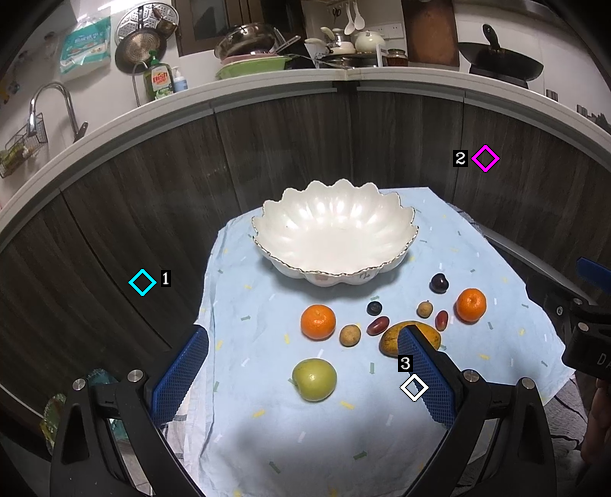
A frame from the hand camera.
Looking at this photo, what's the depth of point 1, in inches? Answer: Approx. 20.0 inches.
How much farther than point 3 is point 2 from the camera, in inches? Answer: Approx. 7.0 inches.
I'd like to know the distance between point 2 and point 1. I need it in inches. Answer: Approx. 36.1 inches.
